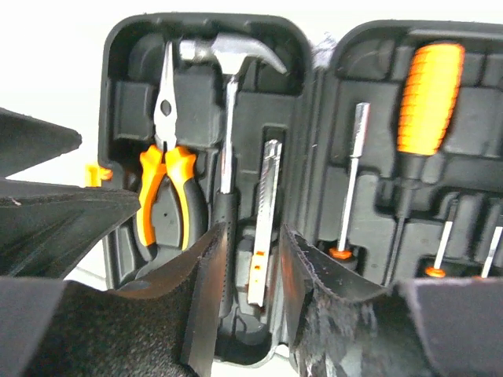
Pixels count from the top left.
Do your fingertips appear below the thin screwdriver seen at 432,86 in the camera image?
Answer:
yes
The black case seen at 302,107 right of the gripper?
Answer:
yes
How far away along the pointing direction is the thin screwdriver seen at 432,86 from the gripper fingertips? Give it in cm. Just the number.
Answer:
7.7
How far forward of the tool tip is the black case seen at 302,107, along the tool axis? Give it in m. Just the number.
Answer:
0.080
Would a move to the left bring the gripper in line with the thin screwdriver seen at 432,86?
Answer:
no
